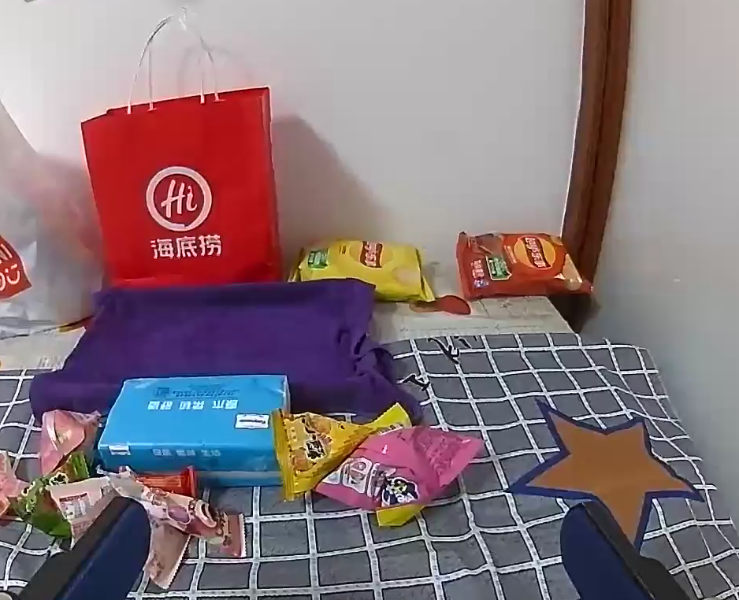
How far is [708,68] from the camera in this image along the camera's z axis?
42.3 cm

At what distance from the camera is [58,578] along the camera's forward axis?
64 mm

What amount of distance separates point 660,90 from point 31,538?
86.0 cm

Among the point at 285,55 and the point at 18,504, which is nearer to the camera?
the point at 18,504

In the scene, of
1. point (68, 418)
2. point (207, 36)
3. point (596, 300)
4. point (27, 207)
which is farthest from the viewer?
point (596, 300)

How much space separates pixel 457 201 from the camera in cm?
72.6

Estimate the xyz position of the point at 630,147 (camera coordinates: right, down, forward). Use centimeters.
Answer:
(37.9, -23.4, 61.3)

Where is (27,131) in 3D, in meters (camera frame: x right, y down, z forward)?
(-0.506, -0.275, 0.567)

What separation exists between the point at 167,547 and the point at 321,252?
1.467 feet

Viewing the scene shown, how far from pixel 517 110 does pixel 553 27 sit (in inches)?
5.94

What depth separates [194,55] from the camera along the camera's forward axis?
57.3 cm

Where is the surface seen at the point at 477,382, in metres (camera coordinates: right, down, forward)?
(0.115, 0.086, 0.501)

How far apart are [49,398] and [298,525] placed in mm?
293

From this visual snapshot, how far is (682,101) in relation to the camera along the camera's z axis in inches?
19.03

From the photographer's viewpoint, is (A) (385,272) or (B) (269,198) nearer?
(B) (269,198)

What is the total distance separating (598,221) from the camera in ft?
2.318

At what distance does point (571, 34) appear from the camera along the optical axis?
2.012ft

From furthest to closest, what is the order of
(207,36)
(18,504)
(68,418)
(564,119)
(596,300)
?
(596,300), (564,119), (207,36), (68,418), (18,504)

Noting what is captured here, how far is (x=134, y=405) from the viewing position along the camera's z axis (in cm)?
37.1

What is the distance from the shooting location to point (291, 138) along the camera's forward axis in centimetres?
65.3

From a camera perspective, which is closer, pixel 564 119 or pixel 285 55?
pixel 285 55

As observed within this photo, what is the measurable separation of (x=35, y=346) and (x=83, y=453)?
0.315 m

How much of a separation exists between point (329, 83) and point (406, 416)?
1.522 ft
